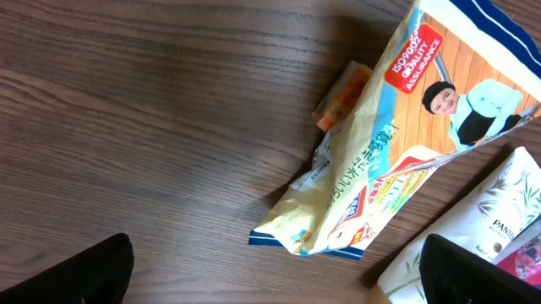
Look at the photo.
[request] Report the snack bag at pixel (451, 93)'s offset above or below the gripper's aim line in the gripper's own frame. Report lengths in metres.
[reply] Up by 0.04 m.
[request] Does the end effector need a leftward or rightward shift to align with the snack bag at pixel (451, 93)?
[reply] Right.
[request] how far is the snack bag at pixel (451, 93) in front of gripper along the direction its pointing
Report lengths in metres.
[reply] Approximately 0.07 m.
